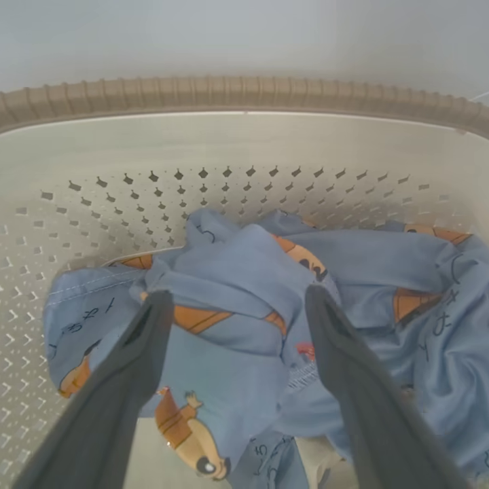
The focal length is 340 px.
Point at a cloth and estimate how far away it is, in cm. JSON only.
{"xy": [410, 276], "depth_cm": 16.0}
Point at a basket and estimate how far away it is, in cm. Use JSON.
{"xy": [48, 182], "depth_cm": 13.0}
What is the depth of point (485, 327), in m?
0.13
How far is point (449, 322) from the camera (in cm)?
13.6
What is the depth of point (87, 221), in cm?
16.1
